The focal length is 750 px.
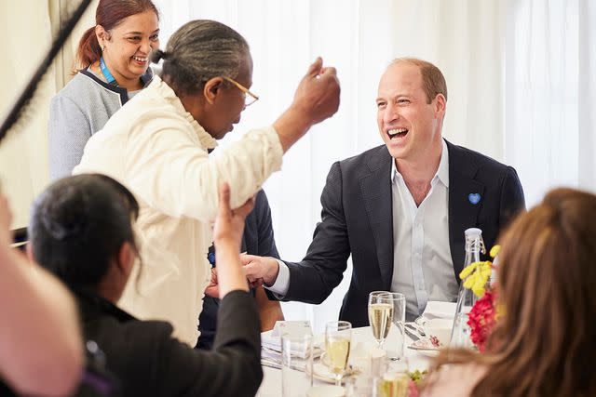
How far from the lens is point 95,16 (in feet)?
10.0

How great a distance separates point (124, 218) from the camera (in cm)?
101

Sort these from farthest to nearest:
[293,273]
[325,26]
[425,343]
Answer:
[325,26]
[293,273]
[425,343]

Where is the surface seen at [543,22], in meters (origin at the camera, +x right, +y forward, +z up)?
(1.29, 3.98, 0.93)

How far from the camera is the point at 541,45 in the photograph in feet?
13.1

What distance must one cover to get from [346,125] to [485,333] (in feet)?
8.17

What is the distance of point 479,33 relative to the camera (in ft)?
12.9

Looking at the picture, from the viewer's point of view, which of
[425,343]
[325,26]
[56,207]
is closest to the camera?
[56,207]

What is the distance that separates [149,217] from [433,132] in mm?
1463

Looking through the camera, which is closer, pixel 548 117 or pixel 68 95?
pixel 68 95

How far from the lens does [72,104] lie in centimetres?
268

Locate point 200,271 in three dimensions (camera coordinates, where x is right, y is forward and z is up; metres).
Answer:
(-0.20, 1.57, -0.15)

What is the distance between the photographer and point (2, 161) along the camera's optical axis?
3.23 meters

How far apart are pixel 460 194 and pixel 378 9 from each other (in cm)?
160

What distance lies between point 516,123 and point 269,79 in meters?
1.36

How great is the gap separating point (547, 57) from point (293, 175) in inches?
58.9

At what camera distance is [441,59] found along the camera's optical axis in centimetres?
394

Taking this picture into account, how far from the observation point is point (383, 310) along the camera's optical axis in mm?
1751

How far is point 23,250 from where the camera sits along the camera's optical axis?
1245 mm

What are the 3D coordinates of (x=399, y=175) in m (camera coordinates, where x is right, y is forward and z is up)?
(0.35, 2.65, 0.08)

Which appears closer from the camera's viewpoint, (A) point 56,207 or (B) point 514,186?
(A) point 56,207

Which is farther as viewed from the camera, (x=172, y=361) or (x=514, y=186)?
(x=514, y=186)

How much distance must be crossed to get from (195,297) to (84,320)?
574 mm
